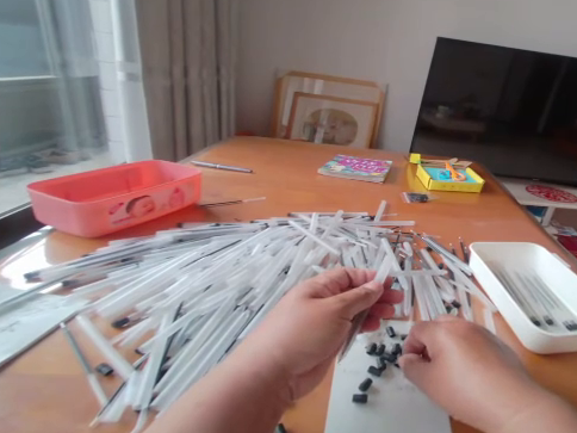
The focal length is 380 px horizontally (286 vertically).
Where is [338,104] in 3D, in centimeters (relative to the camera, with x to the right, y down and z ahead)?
(22.7, -70.9, 175.0)

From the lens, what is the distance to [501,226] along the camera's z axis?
2.264ft

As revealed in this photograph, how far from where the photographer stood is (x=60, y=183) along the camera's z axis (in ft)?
2.362

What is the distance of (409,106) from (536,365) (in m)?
1.397

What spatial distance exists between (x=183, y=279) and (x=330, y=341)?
259mm

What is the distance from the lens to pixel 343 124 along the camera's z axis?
1790 mm

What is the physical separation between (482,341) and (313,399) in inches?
6.33

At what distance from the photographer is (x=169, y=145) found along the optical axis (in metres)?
1.325

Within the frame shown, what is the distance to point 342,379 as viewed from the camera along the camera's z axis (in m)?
0.381

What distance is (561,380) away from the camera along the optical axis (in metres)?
0.357

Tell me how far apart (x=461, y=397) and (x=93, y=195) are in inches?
27.21

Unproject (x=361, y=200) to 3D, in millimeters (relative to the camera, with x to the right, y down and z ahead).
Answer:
(151, -42, 781)

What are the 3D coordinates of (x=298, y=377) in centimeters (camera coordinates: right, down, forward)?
(1.1, 14.1, 28.8)

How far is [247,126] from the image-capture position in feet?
6.086

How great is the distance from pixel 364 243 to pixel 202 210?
0.319 metres

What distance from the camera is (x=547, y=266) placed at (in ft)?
1.593

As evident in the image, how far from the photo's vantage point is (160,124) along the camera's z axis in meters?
1.259
